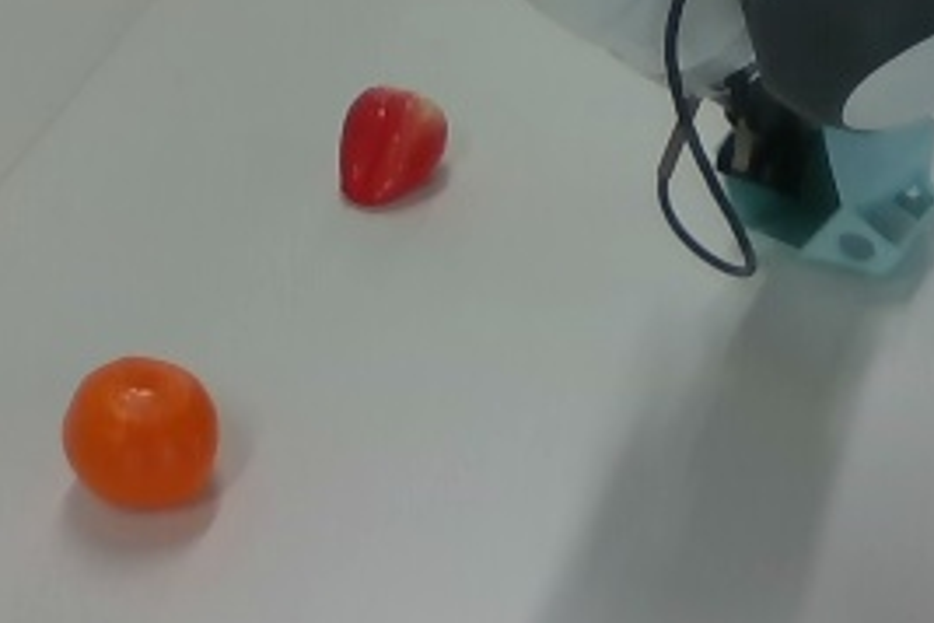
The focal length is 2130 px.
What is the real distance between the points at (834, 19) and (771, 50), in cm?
3.9
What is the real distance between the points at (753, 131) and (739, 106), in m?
0.034
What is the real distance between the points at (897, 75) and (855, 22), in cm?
2.7
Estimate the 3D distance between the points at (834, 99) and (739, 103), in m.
0.197
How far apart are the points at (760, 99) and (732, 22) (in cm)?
9.9
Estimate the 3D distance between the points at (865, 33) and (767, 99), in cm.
22.0
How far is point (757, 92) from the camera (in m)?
1.019
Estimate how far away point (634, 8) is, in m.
0.888
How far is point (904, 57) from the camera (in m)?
0.814
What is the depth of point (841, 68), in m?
0.823
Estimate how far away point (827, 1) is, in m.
0.820
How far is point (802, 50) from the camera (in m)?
0.827
